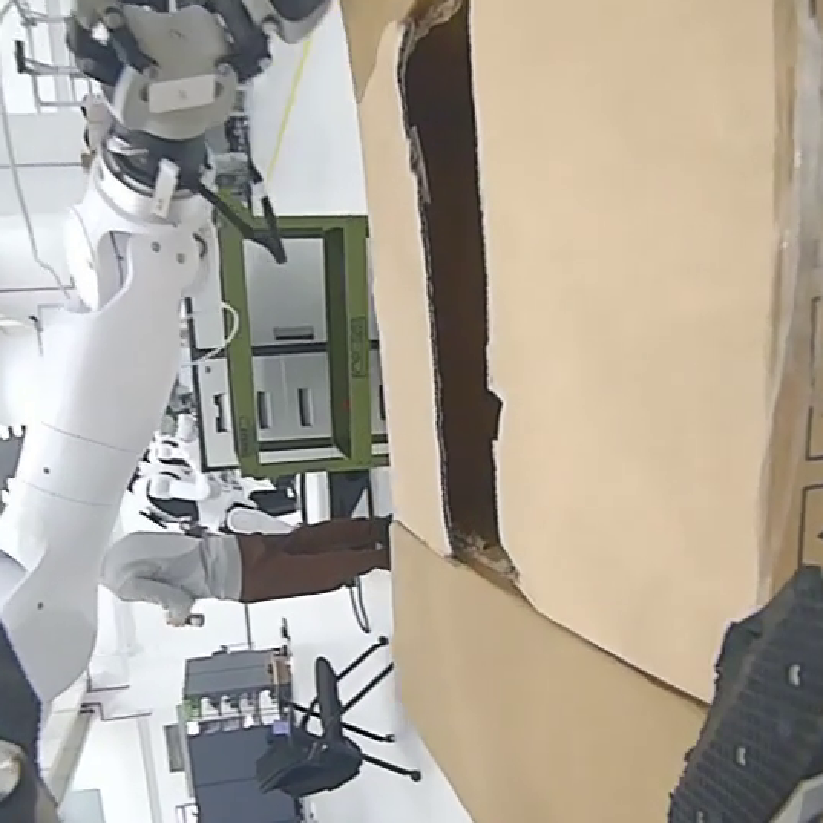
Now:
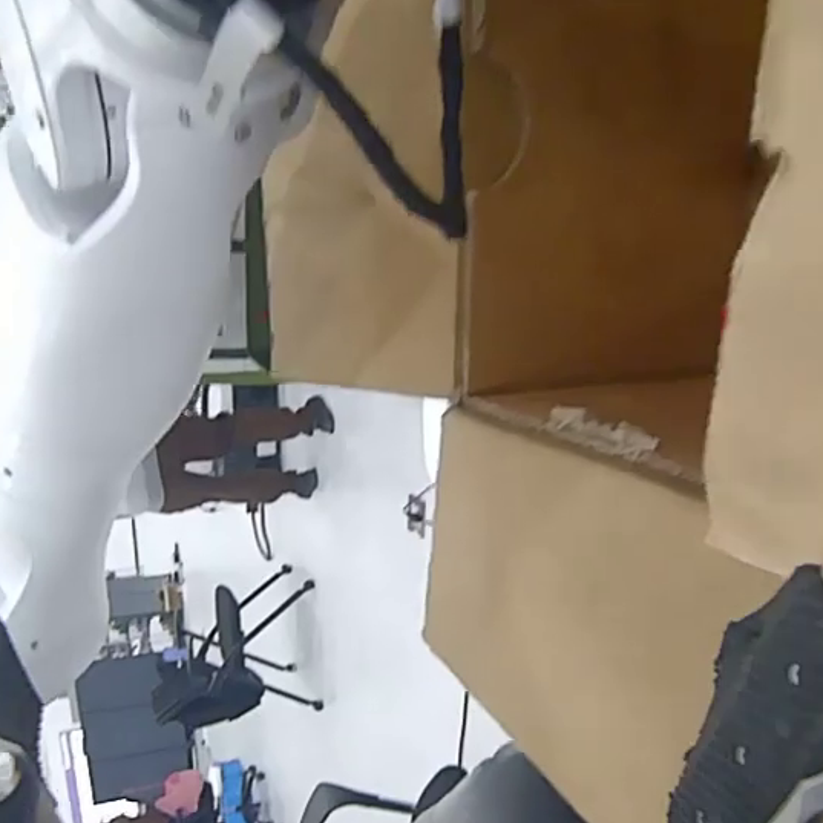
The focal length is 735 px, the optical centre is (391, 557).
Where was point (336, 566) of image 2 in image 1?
hidden
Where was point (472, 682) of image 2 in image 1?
[418, 717]
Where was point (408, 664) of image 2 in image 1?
hidden
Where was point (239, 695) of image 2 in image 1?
[339, 764]
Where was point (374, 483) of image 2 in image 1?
hidden
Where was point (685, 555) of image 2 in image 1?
[491, 619]
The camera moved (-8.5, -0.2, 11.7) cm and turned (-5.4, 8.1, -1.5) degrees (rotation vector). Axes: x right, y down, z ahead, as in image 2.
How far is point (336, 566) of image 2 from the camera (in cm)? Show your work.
In image 1: hidden, so can't triangulate
Depth ≈ 300.0 cm
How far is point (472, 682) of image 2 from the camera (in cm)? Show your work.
In image 1: (418, 717)
Lens distortion: small
Without the rotation = (418, 717) rotated by (5.4, -8.1, 1.5) degrees = (311, 646)
Parallax in x = 311 - 472 = -161 px
Pixels from centre = 311 - 391 = -80 px
Depth = (focal length · move right - pixels from centre · move ahead) / parallax = (735 · (-8.5) - (-80) · 11.7) / (-161) = (-6247.5 - (-936)) / (-161) = -5311.5 / (-161) = 33.0 cm
